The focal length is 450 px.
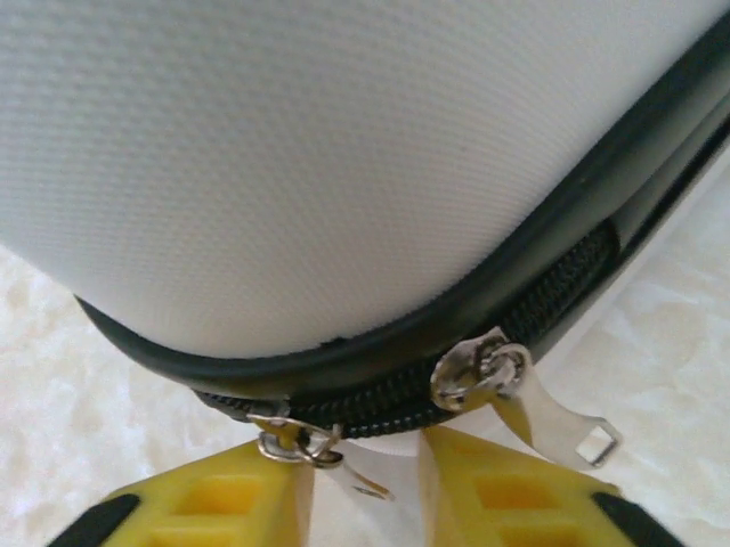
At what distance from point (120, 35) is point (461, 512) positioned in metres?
0.07

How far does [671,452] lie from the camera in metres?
0.14

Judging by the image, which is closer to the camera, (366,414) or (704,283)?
(366,414)

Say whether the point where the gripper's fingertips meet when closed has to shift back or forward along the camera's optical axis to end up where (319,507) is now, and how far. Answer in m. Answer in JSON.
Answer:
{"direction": "forward", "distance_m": 0.071}

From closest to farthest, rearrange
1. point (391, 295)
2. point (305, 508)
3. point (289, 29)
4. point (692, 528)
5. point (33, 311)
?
point (289, 29) → point (391, 295) → point (305, 508) → point (692, 528) → point (33, 311)

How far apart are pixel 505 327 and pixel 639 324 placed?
0.13 m

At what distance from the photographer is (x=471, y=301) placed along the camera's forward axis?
0.205 feet

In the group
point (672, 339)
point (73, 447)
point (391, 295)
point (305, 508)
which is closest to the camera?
point (391, 295)

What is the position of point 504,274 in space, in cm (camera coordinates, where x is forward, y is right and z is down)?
(6.3, 2.0, -0.1)

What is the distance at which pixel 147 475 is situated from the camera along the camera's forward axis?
190mm

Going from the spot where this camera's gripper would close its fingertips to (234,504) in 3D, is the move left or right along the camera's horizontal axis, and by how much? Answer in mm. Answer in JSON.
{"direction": "left", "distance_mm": 22}

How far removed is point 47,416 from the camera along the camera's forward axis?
0.724ft

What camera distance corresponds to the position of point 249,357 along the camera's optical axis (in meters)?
0.06

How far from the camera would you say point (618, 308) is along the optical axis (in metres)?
0.17

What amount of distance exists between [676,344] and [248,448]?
156 millimetres

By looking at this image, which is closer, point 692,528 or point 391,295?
point 391,295

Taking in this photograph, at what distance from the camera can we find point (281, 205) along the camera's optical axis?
1.94 inches

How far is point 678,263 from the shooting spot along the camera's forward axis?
0.574 feet

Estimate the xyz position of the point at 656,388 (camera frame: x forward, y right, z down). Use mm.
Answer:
(155, 101, 38)

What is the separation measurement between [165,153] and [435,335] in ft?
0.13

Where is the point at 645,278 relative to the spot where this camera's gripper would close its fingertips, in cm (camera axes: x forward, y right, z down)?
(8.2, 11.0, -3.5)

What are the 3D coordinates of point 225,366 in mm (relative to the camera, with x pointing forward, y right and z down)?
(64, -20, 13)

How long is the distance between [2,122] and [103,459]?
0.670ft

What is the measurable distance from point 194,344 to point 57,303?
0.25 metres

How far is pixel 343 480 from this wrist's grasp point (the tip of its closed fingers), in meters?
0.08

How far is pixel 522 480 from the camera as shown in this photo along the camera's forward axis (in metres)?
0.07
